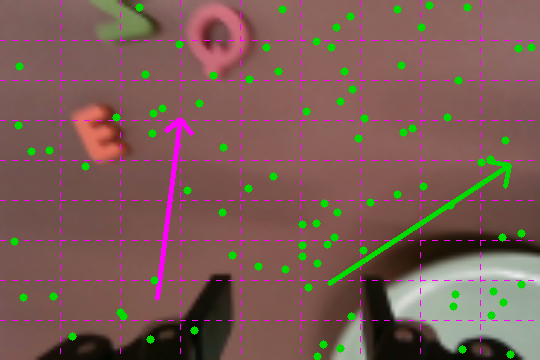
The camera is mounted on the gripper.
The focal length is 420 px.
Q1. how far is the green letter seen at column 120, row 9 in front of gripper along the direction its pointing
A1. 77 mm.

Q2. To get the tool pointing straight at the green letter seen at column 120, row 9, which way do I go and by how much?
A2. Left: 100 mm, up: 135 mm.

